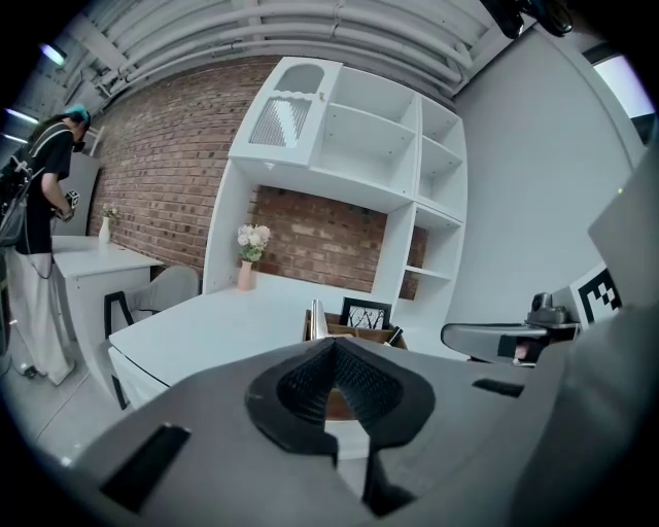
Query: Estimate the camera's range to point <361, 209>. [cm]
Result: 81.7 cm.
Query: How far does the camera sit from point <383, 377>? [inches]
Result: Depth: 2.4 in.
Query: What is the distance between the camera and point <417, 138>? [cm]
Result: The depth is 50.8 cm.
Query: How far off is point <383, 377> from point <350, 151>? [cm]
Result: About 91.8 cm, straight-line.
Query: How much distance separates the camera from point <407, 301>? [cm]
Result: Roughly 80.5 cm from the viewpoint.
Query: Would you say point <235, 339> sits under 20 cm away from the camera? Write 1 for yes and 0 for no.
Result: 0
